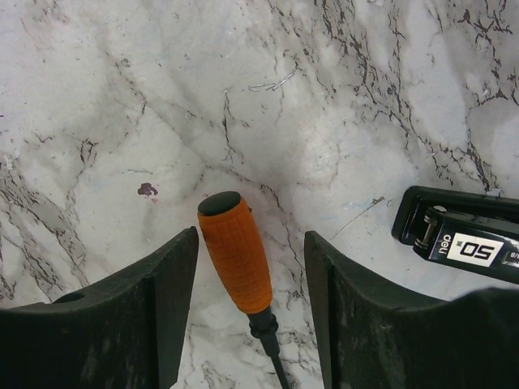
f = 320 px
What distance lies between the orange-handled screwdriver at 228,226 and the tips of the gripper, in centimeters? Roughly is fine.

The gap is 1 cm.

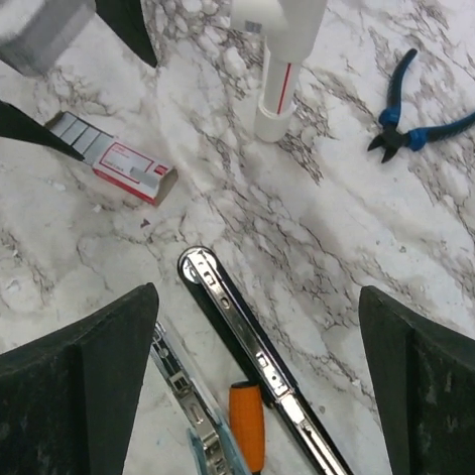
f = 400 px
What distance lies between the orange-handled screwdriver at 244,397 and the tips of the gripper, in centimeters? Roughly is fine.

The gap is 18 cm.

